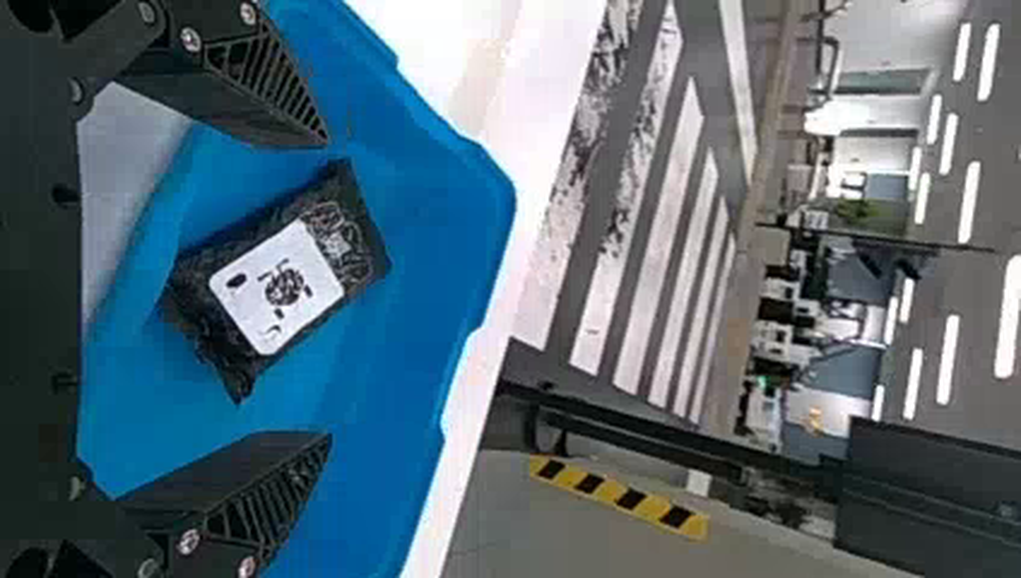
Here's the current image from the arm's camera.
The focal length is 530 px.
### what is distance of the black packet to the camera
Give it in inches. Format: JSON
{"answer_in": 11.6}

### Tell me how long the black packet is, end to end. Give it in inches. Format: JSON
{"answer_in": 5.1}

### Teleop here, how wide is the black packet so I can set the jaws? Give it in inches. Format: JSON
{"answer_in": 2.9}

